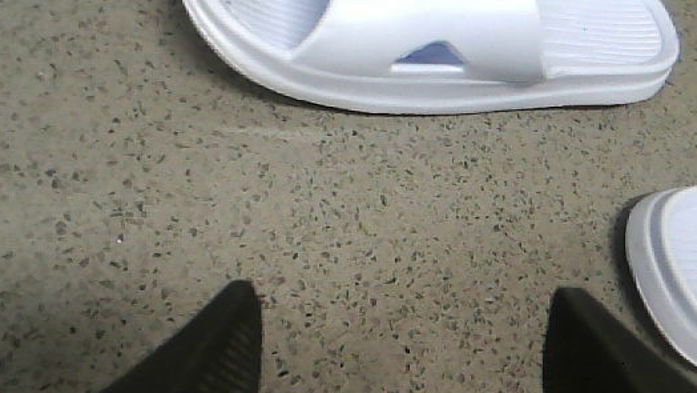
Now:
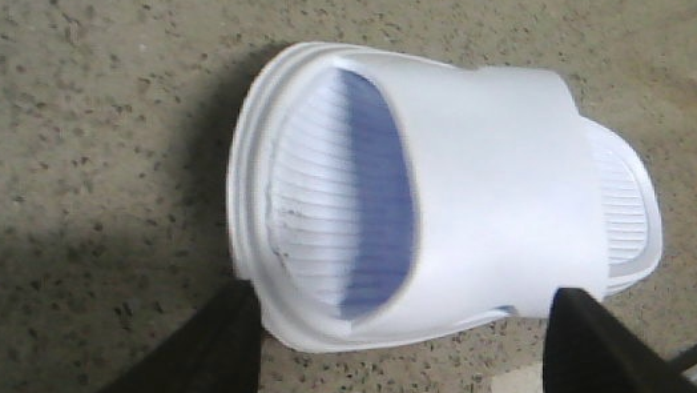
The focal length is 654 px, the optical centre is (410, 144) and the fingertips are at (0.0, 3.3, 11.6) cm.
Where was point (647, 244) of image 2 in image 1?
[660, 51]
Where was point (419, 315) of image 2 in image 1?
[348, 39]
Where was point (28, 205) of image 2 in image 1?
out of view
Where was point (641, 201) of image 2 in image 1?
[653, 20]
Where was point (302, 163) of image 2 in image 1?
out of view
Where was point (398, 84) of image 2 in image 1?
out of view
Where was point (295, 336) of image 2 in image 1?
[248, 61]
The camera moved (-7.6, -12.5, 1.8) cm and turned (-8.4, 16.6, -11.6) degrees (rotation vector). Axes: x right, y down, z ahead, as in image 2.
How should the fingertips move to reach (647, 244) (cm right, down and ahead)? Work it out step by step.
Same point in image 1: (660, 51)
Lens distortion: small
Corrected for the turn = (660, 51) rotated by (8.4, -16.6, 11.6) degrees = (486, -8)
Shift in y = -8 - 244 = -252 px
Pixels from centre = -8 - 144 = -152 px
Depth = (focal length · move down - pixels from centre · move ahead) / shift = (654 · (-12.5) - (-152) · 1.8) / (-252) = (-8175 - (-273.6)) / (-252) = -7901.4 / (-252) = 31.4 cm
Right of the camera = (x - centre x) · depth / focal length = (647 - 410) · 31.4 / 654 = 11.4 cm
Down from the camera = (y - centre y) · depth / focal length = (244 - 144) · 31.4 / 654 = 4.8 cm
From the fingertips = (right, down, depth) - fingertips = (11.4, 4.8, 31.4) - (0.0, 3.3, 11.6) = (11.4, 1.5, 19.8) cm
Would closing now pinch that exact spot? no
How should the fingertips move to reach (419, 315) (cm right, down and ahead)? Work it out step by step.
Same point in image 1: (348, 39)
Lens distortion: small
Corrected for the turn = (348, 39) rotated by (8.4, -16.6, 11.6) degrees = (176, -106)
Shift in y = -106 - 315 = -421 px
Pixels from centre = -106 - 144 = -250 px
Depth = (focal length · move down - pixels from centre · move ahead) / shift = (654 · (-12.5) - (-250) · 1.8) / (-421) = (-8175 - (-450)) / (-421) = -7725 / (-421) = 18.3 cm
Right of the camera = (x - centre x) · depth / focal length = (419 - 410) · 18.3 / 654 = 0.3 cm
Down from the camera = (y - centre y) · depth / focal length = (315 - 144) · 18.3 / 654 = 4.8 cm
From the fingertips = (right, down, depth) - fingertips = (0.3, 4.8, 18.3) - (0.0, 3.3, 11.6) = (0.3, 1.5, 6.7) cm
Would closing now pinch that exact spot? no
